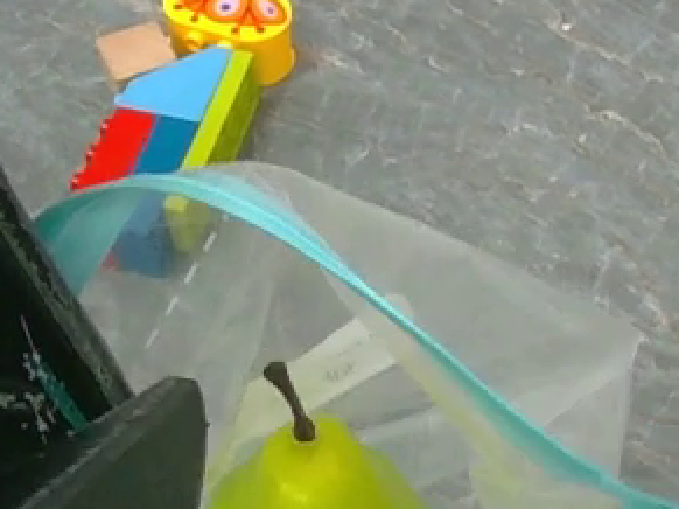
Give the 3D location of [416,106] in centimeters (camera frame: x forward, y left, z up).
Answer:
(50.4, -4.0, 7.4)

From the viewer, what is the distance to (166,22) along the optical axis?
1.758 feet

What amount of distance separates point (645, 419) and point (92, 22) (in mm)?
340

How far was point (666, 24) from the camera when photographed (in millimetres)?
538

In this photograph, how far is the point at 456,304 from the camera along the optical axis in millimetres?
432

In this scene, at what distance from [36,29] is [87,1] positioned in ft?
0.102

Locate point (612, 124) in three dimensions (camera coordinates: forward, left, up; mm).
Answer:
(496, -138, 65)

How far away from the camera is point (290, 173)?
46.7 cm

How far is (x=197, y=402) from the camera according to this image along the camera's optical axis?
148 millimetres

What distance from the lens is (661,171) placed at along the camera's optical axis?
1.572 feet

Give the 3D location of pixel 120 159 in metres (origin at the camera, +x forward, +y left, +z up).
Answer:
(0.446, 0.091, 0.040)

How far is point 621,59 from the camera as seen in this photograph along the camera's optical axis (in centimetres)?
52.4

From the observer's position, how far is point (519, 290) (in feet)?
1.441

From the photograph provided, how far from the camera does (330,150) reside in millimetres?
488

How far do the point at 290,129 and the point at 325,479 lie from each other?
29.2 cm

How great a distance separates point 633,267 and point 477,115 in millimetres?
113

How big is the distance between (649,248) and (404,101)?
0.467 ft
